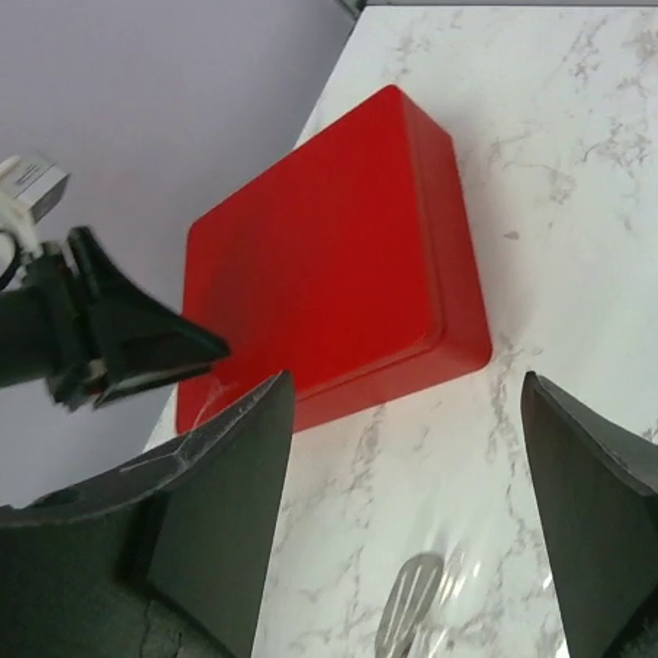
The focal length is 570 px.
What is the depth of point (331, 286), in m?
0.367
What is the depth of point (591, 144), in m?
0.362
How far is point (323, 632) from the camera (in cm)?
37.9
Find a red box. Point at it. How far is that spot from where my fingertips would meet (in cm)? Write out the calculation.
Where the fingertips would meet: at (405, 390), depth ≈ 14.9 cm
Red box: at (333, 272), depth ≈ 37.1 cm
Forward = object depth - fingertip depth = 37.1 - 14.9 = 22.2 cm
Right of the fingertips ≈ -5.0 cm
Down from the fingertips ≈ -4.6 cm
Straight-line distance = √(forward² + right² + down²) = √(22.2² + (-5.0)² + (-4.6)²) = 23.2 cm
